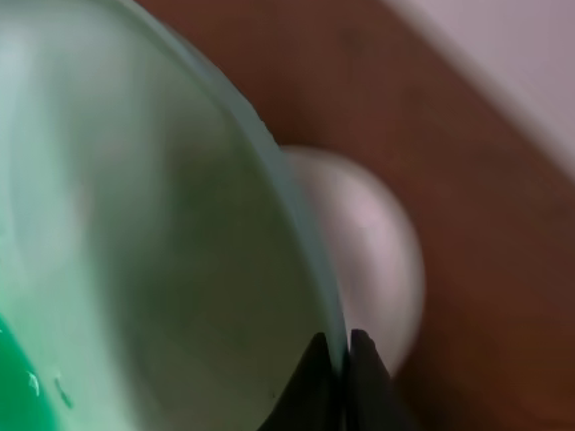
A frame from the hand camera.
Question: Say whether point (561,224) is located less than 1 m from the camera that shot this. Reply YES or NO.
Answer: YES.

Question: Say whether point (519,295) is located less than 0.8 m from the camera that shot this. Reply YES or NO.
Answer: YES.

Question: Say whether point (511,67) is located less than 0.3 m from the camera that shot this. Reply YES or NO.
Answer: NO.

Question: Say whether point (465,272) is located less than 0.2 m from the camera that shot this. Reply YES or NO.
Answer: NO.

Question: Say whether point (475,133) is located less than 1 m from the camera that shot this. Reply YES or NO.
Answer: YES.

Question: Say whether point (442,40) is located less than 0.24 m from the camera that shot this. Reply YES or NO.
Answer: NO.

